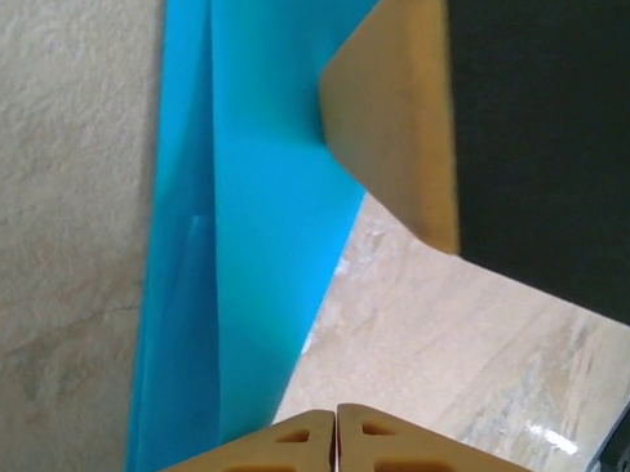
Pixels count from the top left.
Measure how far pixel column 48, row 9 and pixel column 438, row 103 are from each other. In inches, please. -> Estimated: 2.0 inches.
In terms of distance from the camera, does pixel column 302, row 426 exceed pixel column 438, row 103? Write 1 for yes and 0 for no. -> 1
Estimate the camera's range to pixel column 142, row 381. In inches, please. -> I'd say 3.3 inches.
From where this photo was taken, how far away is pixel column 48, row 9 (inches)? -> Its depth is about 2.6 inches.
